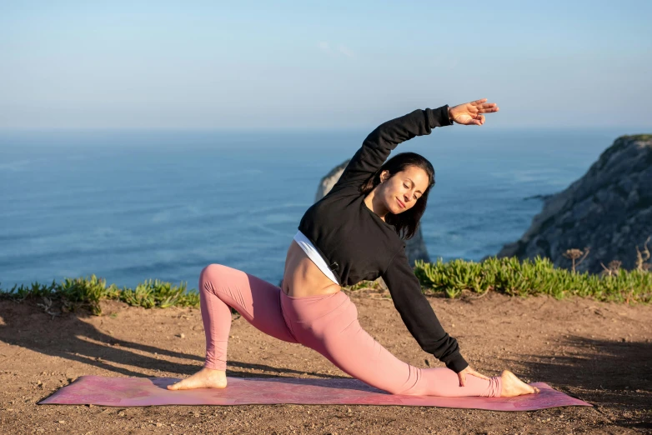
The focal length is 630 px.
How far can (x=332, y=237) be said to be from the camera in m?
3.78

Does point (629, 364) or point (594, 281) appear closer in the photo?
point (629, 364)

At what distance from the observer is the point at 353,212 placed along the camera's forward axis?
3.83 meters

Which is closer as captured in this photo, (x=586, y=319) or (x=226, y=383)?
(x=226, y=383)

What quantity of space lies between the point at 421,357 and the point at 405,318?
2.12 m

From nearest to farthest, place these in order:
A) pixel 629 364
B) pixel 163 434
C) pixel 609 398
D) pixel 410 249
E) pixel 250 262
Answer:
pixel 163 434 < pixel 609 398 < pixel 629 364 < pixel 410 249 < pixel 250 262

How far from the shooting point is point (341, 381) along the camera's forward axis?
15.9 feet

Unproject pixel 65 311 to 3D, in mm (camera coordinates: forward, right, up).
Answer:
(6770, -2819, -1015)

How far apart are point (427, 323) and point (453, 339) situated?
0.82ft

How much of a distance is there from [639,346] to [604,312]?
1.37 metres

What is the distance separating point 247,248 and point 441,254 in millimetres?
21505

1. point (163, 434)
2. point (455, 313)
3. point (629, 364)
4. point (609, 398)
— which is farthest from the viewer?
point (455, 313)

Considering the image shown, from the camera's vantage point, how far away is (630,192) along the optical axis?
33.4m

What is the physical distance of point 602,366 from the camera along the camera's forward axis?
5902mm

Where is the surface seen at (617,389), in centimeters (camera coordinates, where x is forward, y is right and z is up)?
(496, 231, -136)

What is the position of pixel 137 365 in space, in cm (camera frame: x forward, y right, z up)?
(550, -166, -130)

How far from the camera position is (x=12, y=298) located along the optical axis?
6.95 meters

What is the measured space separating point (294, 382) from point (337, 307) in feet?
3.72

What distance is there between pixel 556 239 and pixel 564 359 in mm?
29494

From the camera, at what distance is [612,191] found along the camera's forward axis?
34.2 meters

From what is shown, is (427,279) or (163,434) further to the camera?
(427,279)

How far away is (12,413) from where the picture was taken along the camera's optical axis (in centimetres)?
406

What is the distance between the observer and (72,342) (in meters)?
6.10
